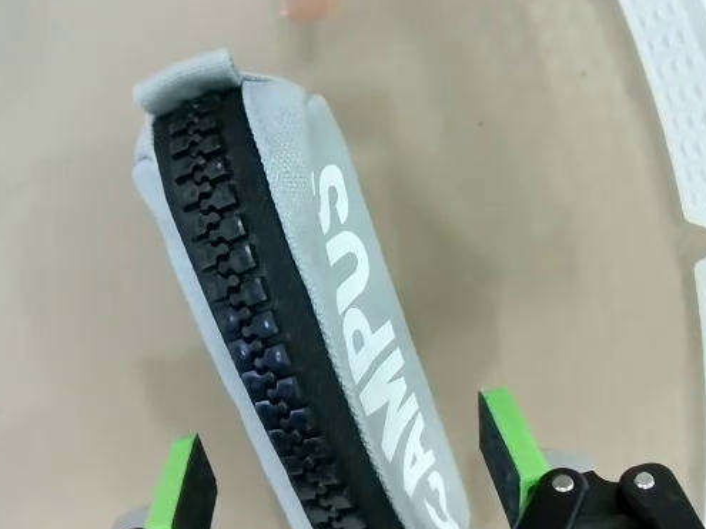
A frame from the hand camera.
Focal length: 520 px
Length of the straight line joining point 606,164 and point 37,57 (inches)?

10.1 in.

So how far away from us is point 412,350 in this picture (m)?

0.206 m.

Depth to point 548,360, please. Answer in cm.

22.0 cm.

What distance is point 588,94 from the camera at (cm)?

20.5 cm.

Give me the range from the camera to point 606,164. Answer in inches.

8.3 in.

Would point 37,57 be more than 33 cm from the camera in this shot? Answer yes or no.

No.

